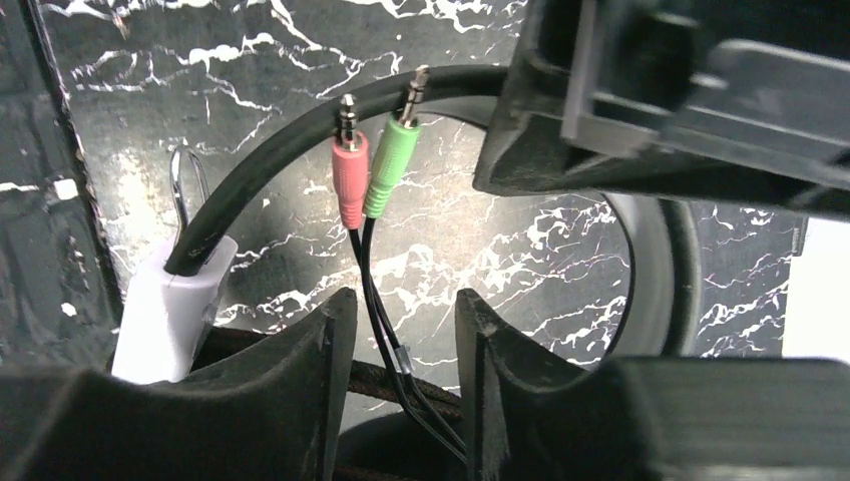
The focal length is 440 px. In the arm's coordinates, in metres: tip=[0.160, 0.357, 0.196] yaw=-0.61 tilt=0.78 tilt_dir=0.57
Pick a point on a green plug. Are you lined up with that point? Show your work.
Green plug: at (397, 145)
Going straight down, the gripper lands at: (324, 231)
Error right in the image ≈ -0.010 m (as if seen from straight overhead; perspective puts the point's pixel right of the landing spot)
Error up in the image ≈ 0.048 m
Image right, in the arm's axes = (cos(yaw), sin(yaw)) = (cos(-0.61), sin(-0.61)) = (0.820, -0.573)
Image up, in the arm's axes = (-sin(yaw), cos(yaw)) = (0.573, 0.820)
Move = error right × image right + error up × image up = -0.010 × (0.820, -0.573) + 0.048 × (0.573, 0.820) = (0.019, 0.045) m
Goal = tip + move = (0.160, 0.357) + (0.019, 0.045) = (0.179, 0.402) m
Distance to move = √(0.019² + 0.045²) = 0.049 m
Lined up (within 0.02 m)? 0.049 ≥ 0.02, so no
